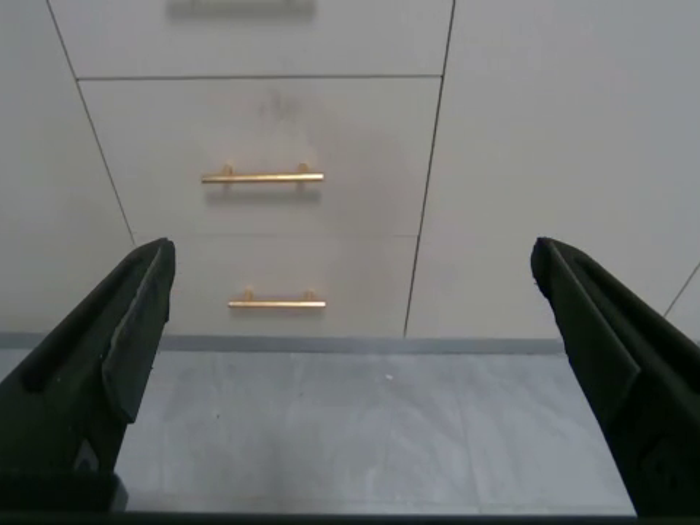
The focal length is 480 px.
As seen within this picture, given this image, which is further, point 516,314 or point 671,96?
point 516,314

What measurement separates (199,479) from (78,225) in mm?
436

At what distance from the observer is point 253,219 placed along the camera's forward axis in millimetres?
659

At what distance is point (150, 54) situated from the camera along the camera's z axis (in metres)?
0.489

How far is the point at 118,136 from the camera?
557mm

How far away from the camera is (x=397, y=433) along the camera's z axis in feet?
2.636

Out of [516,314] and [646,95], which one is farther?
[516,314]

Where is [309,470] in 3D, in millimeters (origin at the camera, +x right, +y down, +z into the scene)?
(-66, 335, 766)

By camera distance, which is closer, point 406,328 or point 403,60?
point 403,60

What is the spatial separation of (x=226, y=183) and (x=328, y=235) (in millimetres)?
165

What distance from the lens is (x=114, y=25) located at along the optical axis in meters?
0.467

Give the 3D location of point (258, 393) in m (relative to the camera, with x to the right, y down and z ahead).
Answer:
(-0.163, 0.232, 0.840)

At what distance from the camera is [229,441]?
78.7 cm

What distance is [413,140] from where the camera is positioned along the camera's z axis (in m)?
0.578

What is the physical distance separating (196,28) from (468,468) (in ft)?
2.390

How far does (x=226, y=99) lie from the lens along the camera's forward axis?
1.741 feet

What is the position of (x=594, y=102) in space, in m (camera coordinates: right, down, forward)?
(0.274, -0.180, 0.551)

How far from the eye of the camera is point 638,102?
55.4 cm

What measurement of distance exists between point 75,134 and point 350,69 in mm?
338

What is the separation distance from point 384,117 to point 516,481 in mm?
596

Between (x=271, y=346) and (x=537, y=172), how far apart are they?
535mm
